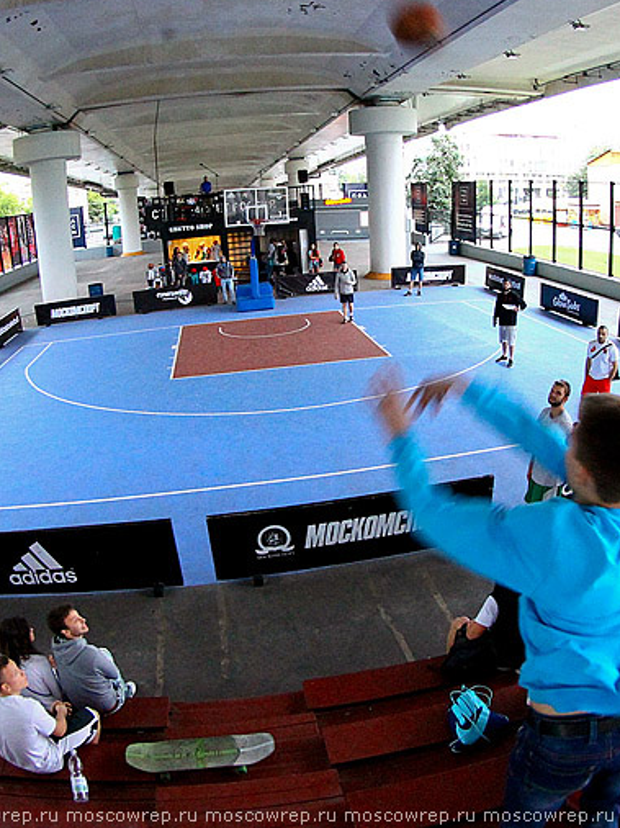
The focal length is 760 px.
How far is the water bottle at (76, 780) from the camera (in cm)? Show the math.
Endpoints: (73, 752), (82, 803)
True size ≈ 32.7 cm
Apparent size = √((82 - 73)² + (803 - 752)²) = 52 px
Depth = focal length × true size / apparent size = 760 × 32.7 / 52 = 477.9 cm
